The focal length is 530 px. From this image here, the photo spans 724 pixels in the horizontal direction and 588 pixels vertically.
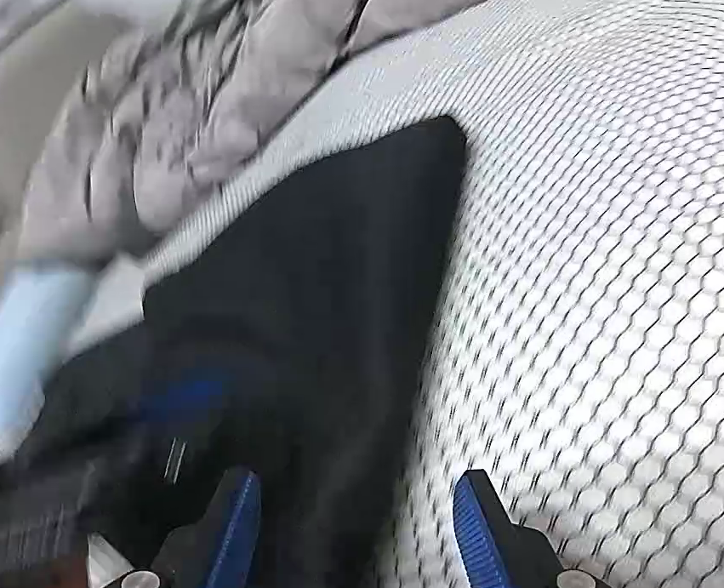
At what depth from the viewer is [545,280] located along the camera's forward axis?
189mm

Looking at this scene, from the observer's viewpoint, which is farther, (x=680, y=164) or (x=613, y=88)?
(x=613, y=88)

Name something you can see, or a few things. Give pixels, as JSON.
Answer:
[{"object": "pants", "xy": [323, 365]}]

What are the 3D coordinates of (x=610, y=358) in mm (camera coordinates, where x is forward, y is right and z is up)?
(150, 78, -19)

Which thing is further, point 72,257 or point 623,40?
point 72,257

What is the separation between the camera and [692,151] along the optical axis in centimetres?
17.2

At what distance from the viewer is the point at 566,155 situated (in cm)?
22.7

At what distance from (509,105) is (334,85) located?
1.160ft

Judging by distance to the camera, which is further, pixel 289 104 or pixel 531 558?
pixel 289 104

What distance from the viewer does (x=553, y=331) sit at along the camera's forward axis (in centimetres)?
17.3

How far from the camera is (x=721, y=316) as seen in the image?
12.9 cm

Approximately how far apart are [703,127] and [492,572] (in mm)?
194

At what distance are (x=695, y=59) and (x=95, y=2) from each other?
2.29 m

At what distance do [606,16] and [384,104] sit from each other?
0.691 ft

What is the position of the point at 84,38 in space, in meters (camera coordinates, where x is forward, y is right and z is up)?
(1.669, -1.067, 1.035)

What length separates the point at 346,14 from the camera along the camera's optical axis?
0.59 metres

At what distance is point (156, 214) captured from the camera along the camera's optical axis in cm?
72.7

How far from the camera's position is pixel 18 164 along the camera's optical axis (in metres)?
1.34
